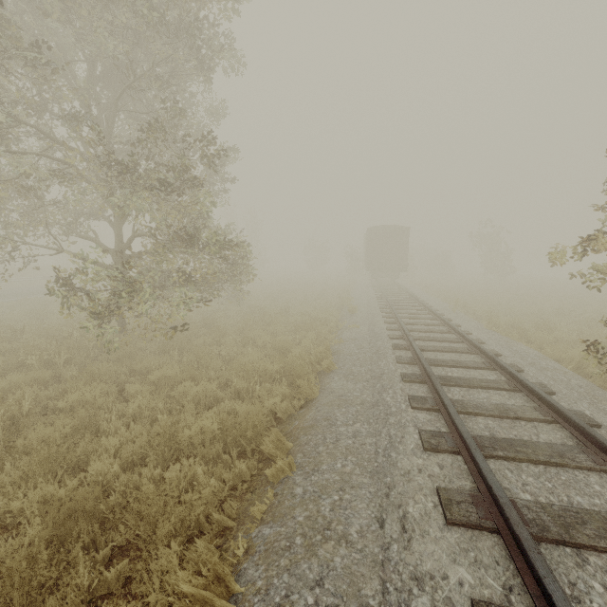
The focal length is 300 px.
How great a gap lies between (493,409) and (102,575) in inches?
200

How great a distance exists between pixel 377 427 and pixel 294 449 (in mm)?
1235

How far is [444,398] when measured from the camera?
453cm

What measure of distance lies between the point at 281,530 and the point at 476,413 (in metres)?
3.26

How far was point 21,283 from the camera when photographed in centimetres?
2775

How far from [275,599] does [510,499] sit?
2.27 metres

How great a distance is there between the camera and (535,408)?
15.1 feet

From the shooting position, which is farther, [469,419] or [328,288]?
[328,288]

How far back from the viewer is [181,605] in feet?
7.51

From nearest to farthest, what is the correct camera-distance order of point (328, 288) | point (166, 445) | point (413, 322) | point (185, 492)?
point (185, 492) → point (166, 445) → point (413, 322) → point (328, 288)

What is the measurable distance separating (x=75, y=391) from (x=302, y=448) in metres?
4.52

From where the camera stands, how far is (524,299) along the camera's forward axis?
18.6m

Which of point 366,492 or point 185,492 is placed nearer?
point 366,492

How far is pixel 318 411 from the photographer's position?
4996 millimetres

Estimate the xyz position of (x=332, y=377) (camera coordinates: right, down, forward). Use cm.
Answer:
(61, 154, 637)

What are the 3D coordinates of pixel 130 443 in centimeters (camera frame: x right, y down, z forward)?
(-249, 201, 436)

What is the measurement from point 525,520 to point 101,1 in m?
11.8

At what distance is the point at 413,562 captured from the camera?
7.78ft

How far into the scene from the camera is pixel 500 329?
1020cm

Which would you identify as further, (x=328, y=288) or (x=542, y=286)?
(x=542, y=286)

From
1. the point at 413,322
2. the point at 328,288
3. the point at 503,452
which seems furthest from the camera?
the point at 328,288

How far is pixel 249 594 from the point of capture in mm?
2334

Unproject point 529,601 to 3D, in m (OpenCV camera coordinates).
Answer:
(1.54, 2.03, 2.07)
